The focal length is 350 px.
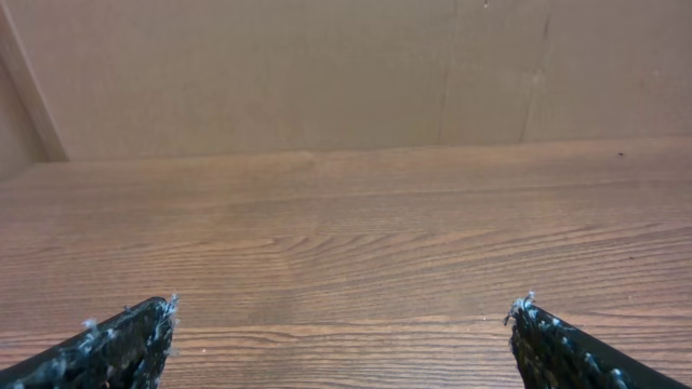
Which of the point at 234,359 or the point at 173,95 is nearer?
the point at 234,359

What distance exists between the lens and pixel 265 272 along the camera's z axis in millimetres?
360

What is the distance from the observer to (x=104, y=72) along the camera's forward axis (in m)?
0.56

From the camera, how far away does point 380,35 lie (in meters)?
0.53

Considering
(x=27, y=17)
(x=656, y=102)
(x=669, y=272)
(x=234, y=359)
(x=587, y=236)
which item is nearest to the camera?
(x=234, y=359)

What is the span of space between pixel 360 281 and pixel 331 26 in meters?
0.38

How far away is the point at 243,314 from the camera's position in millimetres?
314

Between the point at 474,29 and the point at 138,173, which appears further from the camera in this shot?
the point at 138,173

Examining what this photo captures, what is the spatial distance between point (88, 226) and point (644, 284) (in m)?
0.62

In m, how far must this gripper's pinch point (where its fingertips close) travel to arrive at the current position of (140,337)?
0.05

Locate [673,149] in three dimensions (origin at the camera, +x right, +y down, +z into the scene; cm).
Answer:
(52.6, -7.3, 56.2)

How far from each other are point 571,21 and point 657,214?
1.002 feet

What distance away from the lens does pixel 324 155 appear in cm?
60.4

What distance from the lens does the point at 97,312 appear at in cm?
32.3

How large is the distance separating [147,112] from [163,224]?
248mm

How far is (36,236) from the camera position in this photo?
436mm

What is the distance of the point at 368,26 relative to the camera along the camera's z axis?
0.52 meters

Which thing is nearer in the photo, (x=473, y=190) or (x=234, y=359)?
(x=234, y=359)

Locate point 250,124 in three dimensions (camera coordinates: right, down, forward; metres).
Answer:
(-0.165, -0.119, 0.597)

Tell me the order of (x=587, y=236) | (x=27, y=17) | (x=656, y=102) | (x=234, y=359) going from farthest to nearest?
(x=656, y=102) > (x=27, y=17) > (x=587, y=236) > (x=234, y=359)

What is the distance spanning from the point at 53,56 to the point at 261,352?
1.913 feet

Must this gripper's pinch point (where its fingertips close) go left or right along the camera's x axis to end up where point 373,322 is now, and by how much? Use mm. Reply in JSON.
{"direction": "right", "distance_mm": 23}

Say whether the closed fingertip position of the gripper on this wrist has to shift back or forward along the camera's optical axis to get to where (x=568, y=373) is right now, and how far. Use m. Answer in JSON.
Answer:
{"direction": "back", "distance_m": 0.022}

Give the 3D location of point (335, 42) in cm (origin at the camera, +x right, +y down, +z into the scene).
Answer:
(-1.8, -23.2, 53.3)

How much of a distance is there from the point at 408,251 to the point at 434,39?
1.116ft

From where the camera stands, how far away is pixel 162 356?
0.09 meters

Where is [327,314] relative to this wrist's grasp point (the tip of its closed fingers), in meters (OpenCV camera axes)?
(-0.017, 0.072, 0.214)
